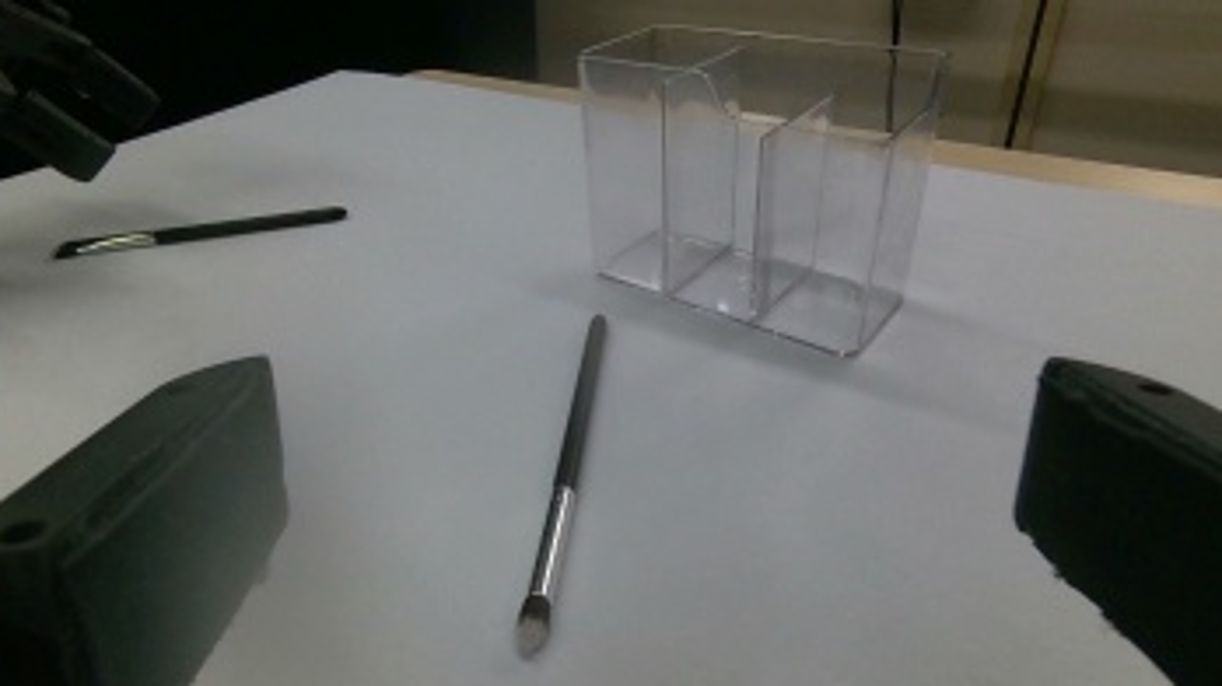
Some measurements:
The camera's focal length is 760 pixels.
Between the silver ferrule at (561, 502) and the organizer at (758, 131), the more distant from the lens is the organizer.
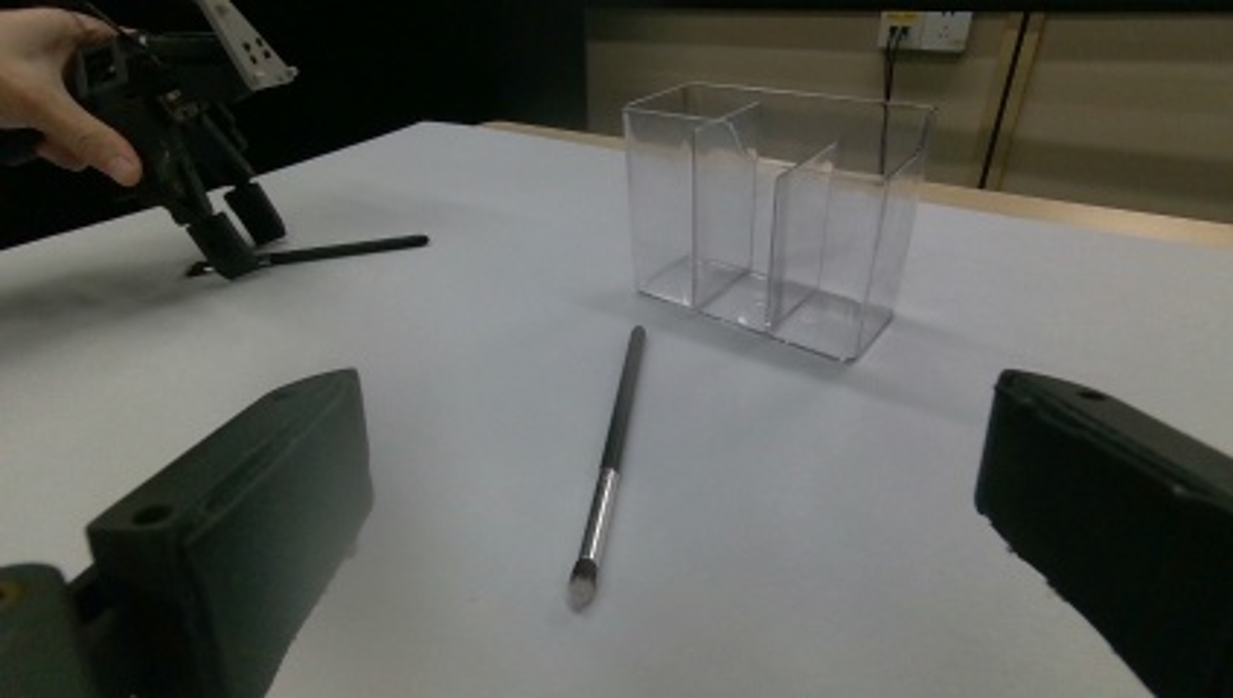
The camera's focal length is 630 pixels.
Between the organizer at (777, 175) and the wall socket at (926, 36), the more distant from the lens is the wall socket.
